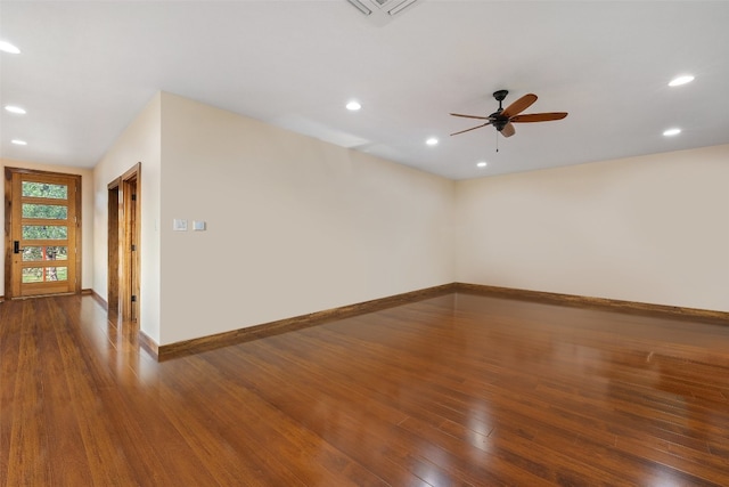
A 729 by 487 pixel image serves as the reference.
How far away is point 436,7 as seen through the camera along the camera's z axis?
2031 millimetres

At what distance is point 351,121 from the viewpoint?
3949mm

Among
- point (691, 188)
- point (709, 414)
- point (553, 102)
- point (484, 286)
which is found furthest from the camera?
point (484, 286)

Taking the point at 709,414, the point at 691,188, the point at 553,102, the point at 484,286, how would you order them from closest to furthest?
1. the point at 709,414
2. the point at 553,102
3. the point at 691,188
4. the point at 484,286

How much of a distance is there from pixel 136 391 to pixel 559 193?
731 centimetres

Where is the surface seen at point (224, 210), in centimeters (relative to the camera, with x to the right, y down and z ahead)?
(-165, -39, 368)

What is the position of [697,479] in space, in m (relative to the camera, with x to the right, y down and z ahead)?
(1.69, 1.20, 1.58)

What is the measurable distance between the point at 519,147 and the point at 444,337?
3.30 metres

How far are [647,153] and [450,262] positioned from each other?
4.14m

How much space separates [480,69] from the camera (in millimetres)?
2742

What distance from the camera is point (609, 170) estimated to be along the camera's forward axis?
19.1ft

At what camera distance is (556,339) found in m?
3.78

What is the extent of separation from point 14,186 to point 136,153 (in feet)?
13.3

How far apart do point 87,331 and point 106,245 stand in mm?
1980

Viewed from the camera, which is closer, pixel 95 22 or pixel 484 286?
pixel 95 22

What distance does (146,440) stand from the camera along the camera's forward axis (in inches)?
73.4

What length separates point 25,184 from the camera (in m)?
5.88

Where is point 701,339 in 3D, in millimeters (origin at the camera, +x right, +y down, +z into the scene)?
(4145, 1178, 3832)

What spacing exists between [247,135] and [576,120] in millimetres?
4103

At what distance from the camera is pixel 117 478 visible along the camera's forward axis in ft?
5.15

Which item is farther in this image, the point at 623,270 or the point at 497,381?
the point at 623,270

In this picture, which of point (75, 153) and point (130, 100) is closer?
point (130, 100)

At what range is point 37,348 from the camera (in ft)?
10.9
